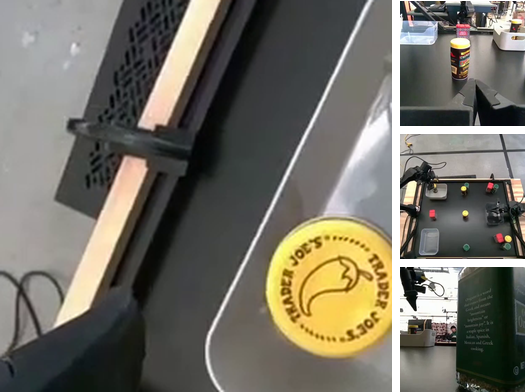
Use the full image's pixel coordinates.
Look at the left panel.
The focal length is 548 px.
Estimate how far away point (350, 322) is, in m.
0.183
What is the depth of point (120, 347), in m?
0.088
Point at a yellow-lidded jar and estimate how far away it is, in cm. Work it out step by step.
Position in the image: (335, 285)
Edge pixels: (335, 217), (335, 357)
Apparent size = 357 - 217 = 140 px
True size ≈ 4.8 cm
Depth = focal length * true size / apparent size = 548 * 4.8 / 140 = 18.8 cm
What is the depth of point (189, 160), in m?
0.356
